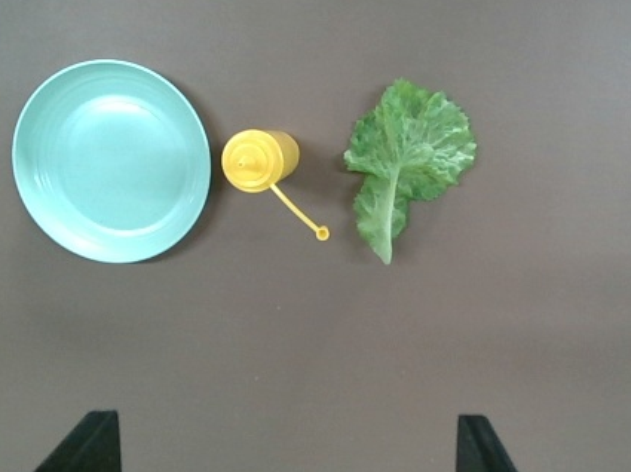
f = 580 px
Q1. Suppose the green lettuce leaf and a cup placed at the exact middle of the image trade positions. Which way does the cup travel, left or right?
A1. right

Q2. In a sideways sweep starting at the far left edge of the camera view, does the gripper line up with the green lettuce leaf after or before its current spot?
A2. after

